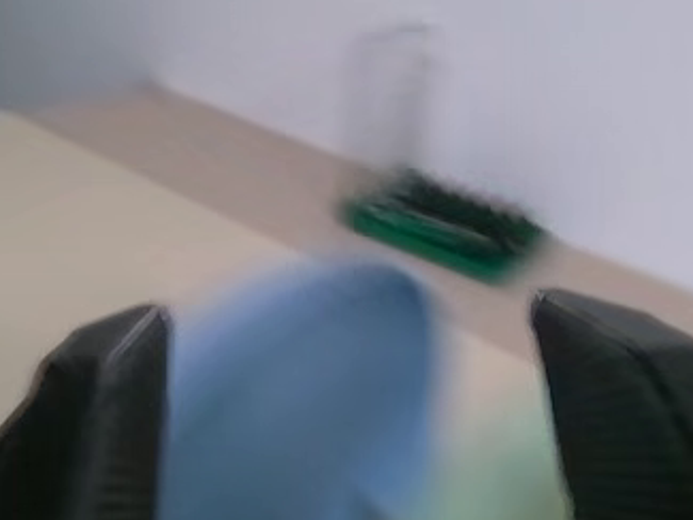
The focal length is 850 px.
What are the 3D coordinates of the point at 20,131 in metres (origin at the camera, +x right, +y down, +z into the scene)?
(-0.314, -0.125, 0.792)

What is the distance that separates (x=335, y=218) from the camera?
713 millimetres

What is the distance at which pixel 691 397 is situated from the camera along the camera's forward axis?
2.87 inches

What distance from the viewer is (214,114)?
87.9 cm

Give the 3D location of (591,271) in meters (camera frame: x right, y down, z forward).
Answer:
(0.192, 0.010, 0.684)

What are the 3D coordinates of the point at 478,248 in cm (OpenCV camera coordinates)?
(10.1, -0.9, 66.5)

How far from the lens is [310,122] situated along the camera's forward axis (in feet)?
2.747

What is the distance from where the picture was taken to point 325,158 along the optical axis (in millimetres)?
813

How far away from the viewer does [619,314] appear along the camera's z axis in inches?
3.68

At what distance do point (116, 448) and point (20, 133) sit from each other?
0.789 meters

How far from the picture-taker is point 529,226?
0.708m

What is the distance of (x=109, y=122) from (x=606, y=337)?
0.805 metres

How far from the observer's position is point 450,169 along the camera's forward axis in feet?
2.524

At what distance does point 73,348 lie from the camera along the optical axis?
0.078 m
